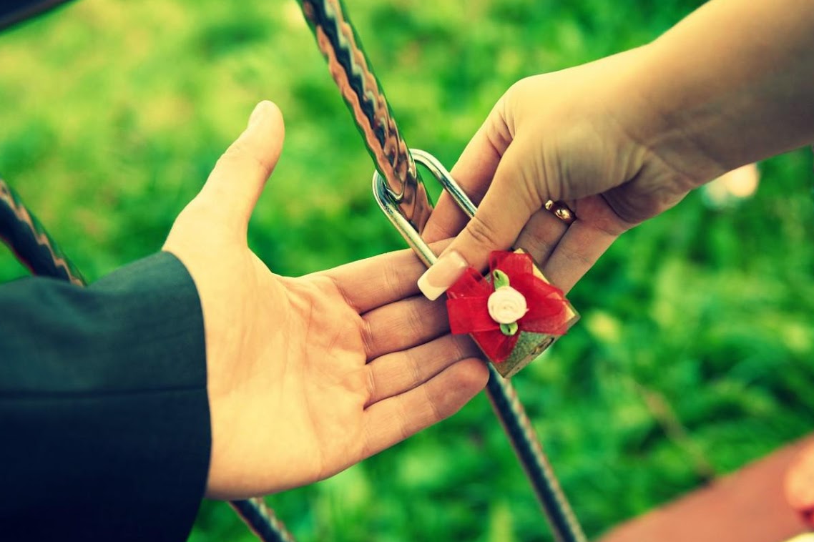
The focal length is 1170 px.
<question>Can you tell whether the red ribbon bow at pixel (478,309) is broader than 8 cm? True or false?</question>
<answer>False</answer>
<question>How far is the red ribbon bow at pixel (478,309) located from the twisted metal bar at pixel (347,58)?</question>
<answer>12.2 cm</answer>
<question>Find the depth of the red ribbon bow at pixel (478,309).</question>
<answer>45.3 cm</answer>
